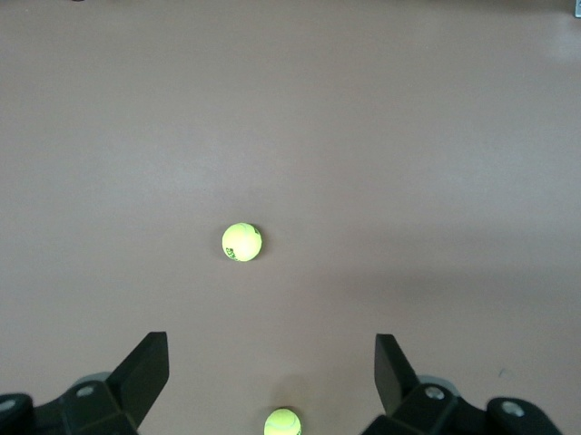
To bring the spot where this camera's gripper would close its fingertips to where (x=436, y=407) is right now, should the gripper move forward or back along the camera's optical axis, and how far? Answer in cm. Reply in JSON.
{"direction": "back", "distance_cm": 6.3}

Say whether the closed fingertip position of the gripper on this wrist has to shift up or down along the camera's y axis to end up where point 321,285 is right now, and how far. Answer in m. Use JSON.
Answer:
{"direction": "down", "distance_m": 0.056}

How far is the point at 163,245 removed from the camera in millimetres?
655

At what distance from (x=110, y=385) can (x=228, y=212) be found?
1.771 ft

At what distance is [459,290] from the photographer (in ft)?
2.13

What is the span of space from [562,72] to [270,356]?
28.97 inches

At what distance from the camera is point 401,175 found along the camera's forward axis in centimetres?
63.6

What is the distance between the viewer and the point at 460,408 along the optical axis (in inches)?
4.02

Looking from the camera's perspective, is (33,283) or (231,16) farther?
(33,283)

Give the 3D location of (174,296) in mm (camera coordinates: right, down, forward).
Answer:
(-224, 143, 662)

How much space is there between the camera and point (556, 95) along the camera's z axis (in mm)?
620

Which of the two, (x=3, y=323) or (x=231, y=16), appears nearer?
(x=231, y=16)

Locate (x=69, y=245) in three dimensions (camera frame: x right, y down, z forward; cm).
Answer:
(-42.3, 4.5, 65.9)

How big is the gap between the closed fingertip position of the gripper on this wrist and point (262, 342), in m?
0.53

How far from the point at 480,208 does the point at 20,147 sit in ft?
2.81

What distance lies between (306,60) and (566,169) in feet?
1.67

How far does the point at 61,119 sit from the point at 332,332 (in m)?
0.64

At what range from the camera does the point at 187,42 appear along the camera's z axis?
2.058ft

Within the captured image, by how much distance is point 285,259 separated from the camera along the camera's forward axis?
2.140ft

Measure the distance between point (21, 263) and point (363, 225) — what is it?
0.65 meters

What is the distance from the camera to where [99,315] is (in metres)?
0.67

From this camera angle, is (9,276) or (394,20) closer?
(394,20)

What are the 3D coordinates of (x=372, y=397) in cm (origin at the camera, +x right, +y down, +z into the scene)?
(15.2, 33.7, 66.9)

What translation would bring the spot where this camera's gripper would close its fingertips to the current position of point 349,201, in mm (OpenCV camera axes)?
(112, -98, 477)

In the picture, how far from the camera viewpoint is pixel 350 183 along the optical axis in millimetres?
639
